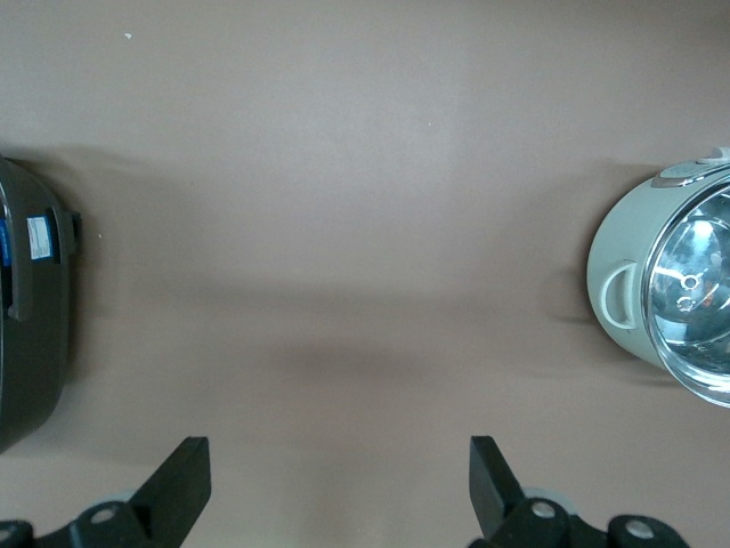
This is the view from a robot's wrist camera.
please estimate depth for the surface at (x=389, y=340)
Approximately 58.7cm.
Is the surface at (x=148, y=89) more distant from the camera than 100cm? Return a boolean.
false
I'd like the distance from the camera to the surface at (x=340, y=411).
I'd estimate 60.2cm.
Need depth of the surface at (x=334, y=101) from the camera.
It's about 54.0cm away.
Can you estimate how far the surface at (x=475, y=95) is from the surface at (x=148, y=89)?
It's about 39.9cm.
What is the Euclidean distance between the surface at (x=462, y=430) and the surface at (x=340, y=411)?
I'd say 17.1cm.
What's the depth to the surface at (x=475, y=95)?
It's about 54.1cm away.
